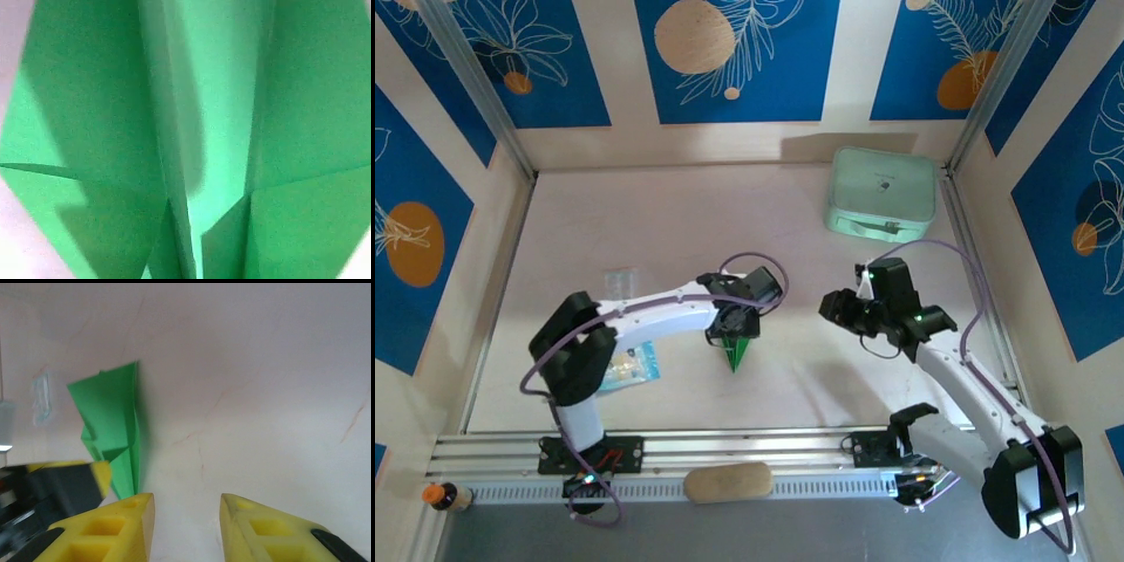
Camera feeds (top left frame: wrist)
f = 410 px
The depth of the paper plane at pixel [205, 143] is twelve centimetres.
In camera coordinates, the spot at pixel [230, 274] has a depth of twelve centimetres.
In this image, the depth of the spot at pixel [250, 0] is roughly thirteen centimetres.
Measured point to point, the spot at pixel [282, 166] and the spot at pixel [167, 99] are four centimetres apart.
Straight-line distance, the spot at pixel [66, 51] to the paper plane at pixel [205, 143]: five centimetres.
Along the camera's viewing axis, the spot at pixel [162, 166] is thirteen centimetres out.
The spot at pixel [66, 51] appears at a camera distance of twelve centimetres.
